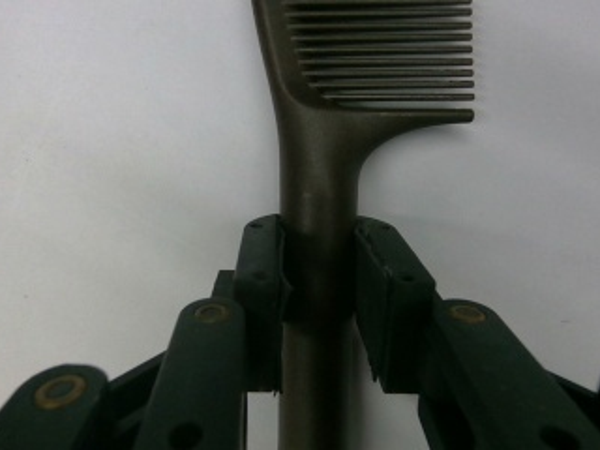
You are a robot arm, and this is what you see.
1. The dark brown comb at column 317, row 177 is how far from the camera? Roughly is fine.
81mm or so.
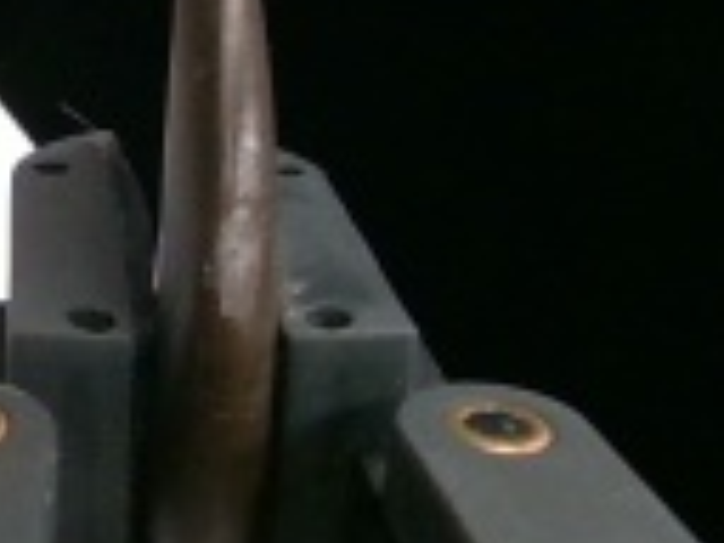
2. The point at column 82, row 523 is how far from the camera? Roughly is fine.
84mm or so.
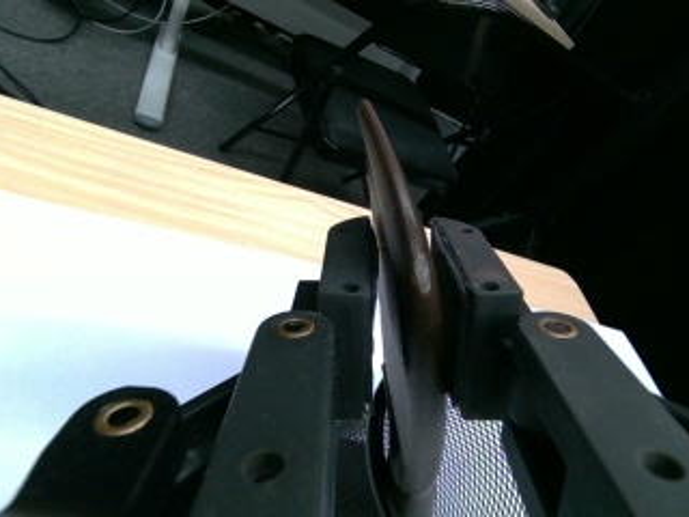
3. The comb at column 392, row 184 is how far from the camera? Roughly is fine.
90mm or so.
